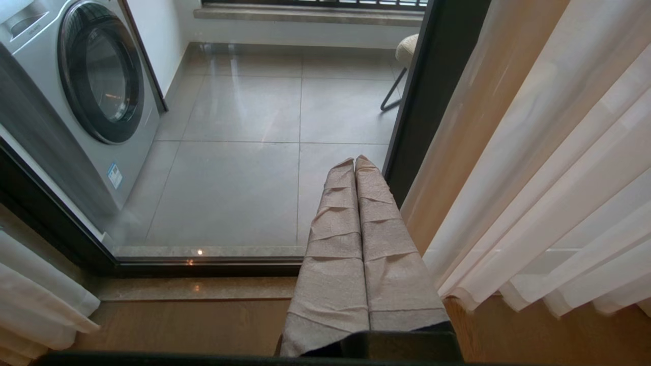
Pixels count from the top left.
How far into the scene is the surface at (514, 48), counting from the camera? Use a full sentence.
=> Looking through the camera, the surface at (514, 48) is about 38.7 cm away.
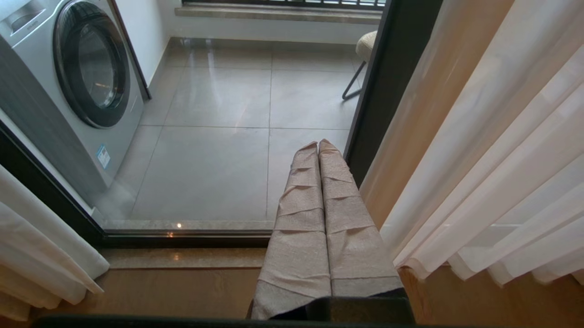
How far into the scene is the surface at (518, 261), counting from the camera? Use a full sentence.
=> Looking through the camera, the surface at (518, 261) is about 117.0 cm away.
